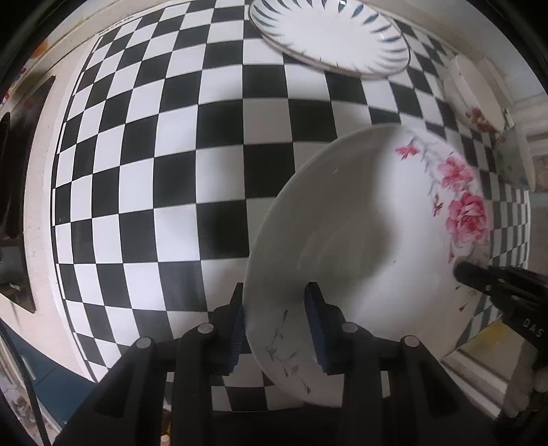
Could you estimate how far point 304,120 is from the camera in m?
0.19

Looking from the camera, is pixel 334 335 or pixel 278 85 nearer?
pixel 334 335

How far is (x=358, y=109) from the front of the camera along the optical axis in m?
0.19

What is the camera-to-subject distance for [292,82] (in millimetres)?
186

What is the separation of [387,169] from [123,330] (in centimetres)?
32.6

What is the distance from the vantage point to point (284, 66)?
0.18m

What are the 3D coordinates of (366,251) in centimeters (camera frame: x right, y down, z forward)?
(8.3, 1.7, 17.8)

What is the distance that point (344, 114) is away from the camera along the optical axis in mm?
193

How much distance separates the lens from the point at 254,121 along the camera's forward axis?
0.18 meters

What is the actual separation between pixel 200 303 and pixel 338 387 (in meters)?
0.15

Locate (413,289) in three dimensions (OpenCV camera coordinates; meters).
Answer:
(0.142, 0.058, 0.176)

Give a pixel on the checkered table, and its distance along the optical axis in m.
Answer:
[171, 172], 0.180 m

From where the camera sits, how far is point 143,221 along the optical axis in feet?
0.59

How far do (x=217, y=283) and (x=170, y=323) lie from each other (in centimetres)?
7.3

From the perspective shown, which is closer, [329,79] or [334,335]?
[334,335]

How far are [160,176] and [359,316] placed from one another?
23.4 centimetres

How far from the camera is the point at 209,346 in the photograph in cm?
7.8
